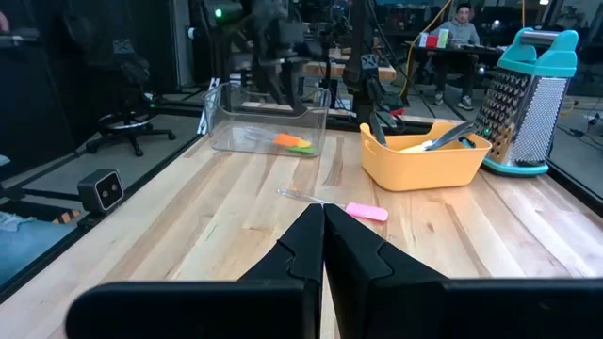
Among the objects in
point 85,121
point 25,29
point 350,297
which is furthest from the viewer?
point 85,121

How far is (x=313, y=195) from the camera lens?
1.607 feet

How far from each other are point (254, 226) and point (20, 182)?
2649 mm

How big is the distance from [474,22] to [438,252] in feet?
11.826

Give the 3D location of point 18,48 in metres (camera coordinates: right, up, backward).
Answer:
(-1.947, 0.844, -2.102)

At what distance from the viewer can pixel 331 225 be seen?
0.089 meters

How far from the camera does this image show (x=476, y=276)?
34.8cm

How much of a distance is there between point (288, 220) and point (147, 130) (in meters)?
2.893

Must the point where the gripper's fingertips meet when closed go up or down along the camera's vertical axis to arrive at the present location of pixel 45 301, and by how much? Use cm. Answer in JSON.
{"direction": "down", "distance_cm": 10.8}

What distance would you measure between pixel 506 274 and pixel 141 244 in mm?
432

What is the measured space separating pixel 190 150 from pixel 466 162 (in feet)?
1.660

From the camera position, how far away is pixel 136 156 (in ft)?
8.563

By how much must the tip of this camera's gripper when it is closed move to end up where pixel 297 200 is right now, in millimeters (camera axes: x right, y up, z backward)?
(-16, -27, -367)

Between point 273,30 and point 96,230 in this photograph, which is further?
point 273,30

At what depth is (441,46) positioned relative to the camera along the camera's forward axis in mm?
3224

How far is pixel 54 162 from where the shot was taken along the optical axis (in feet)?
8.028

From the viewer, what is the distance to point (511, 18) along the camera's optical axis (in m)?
3.098

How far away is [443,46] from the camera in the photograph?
10.556 ft

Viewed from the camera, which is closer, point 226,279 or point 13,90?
point 226,279

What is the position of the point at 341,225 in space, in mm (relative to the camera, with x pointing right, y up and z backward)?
(12, -16, -87)

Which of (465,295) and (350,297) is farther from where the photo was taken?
(350,297)

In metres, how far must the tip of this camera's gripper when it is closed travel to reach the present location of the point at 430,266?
0.304

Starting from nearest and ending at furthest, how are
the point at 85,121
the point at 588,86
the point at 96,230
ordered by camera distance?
1. the point at 96,230
2. the point at 85,121
3. the point at 588,86

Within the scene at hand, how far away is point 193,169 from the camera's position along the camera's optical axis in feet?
1.796

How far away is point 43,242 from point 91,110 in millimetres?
2868

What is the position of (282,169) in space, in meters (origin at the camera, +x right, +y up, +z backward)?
(-0.034, 0.003, -0.565)

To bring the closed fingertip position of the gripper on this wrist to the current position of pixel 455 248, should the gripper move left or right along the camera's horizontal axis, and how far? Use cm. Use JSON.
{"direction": "right", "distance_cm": 18.7}
